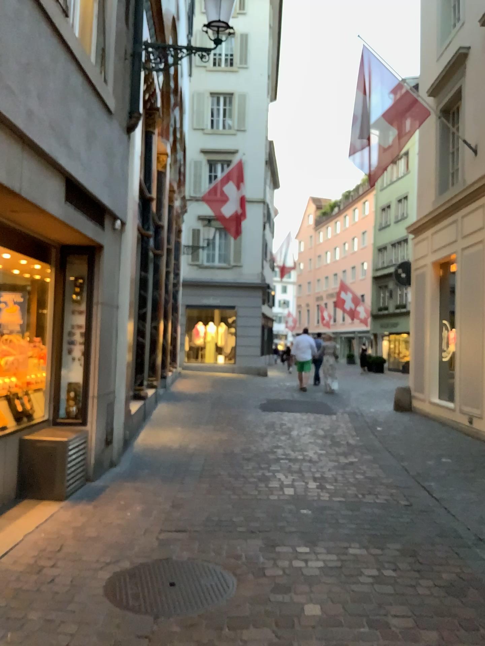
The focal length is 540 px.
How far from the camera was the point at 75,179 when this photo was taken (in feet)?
13.7

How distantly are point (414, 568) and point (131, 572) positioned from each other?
5.43 feet

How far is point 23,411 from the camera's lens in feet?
15.0

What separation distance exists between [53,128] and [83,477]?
3.02m

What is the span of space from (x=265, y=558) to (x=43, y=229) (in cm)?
297

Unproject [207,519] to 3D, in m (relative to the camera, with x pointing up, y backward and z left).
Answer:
(-1.49, -3.96, 0.25)

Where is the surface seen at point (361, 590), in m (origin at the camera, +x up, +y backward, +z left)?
(-1.47, -2.90, -0.64)

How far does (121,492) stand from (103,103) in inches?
135

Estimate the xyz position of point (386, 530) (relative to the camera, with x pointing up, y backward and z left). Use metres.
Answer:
(-1.50, -3.81, -1.02)

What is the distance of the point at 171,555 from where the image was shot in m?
3.35

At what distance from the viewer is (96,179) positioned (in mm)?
4660

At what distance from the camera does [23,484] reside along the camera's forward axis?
4391 mm

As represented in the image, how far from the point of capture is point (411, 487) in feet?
16.1

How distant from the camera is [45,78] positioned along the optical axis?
3512mm

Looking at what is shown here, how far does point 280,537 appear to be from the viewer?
363 cm

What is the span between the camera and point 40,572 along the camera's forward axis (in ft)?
9.93
